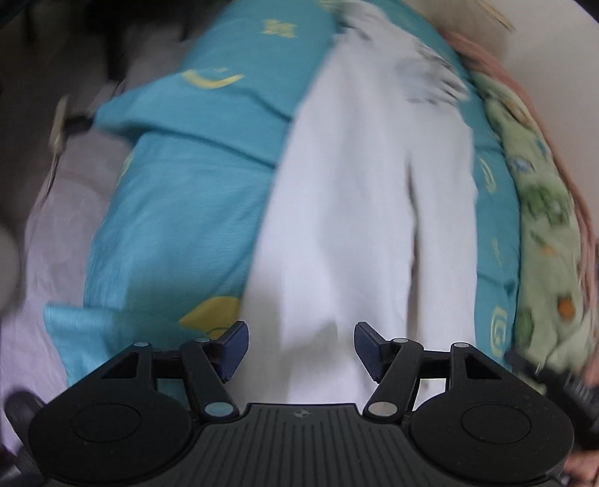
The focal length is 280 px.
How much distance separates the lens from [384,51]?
1.094ft

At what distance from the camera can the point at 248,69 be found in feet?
0.804

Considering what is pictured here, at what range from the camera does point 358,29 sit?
33.1 cm

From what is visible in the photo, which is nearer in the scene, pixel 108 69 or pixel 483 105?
pixel 108 69

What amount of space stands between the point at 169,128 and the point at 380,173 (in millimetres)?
199

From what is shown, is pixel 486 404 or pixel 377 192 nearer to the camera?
pixel 486 404

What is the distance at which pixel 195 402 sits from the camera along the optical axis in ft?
0.209

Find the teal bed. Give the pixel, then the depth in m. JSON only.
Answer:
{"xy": [180, 210], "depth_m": 0.191}

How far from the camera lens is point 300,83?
0.266 meters

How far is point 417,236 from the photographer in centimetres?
26.0

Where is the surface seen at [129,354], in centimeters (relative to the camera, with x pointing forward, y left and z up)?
(8.2, 6.1, -3.3)

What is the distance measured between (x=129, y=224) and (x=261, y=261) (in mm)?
106

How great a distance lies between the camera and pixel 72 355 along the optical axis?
0.432 ft

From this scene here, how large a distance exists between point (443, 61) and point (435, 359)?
56.1 cm

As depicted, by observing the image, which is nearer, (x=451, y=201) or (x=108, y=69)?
(x=451, y=201)

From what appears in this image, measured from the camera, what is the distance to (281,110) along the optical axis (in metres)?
0.237

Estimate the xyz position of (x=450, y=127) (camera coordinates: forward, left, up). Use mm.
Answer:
(358, -234, 211)

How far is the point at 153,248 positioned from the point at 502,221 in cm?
60.9
